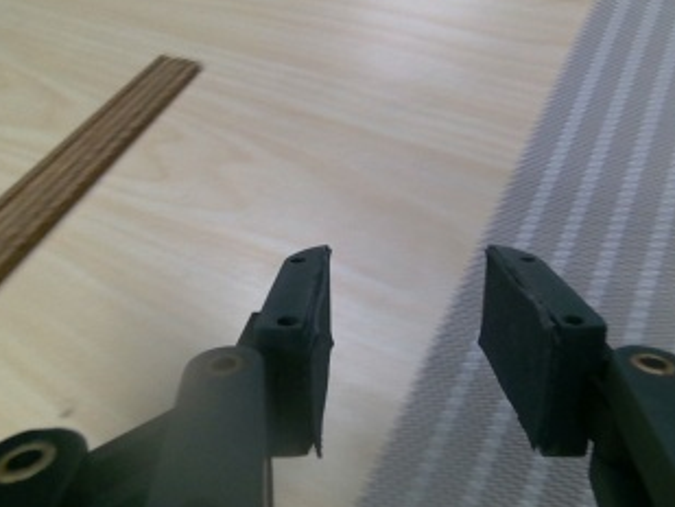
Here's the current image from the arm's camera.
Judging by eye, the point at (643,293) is 134 millimeters from the camera.
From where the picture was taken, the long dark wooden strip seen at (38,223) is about 191 millimeters away.
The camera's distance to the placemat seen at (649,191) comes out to 152 millimeters.
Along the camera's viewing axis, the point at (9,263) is 184 millimeters out.
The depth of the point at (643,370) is 63 millimeters.
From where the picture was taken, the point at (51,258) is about 185 millimeters away.
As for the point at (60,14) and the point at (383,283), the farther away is the point at (60,14).
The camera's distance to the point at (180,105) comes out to 222 millimeters.
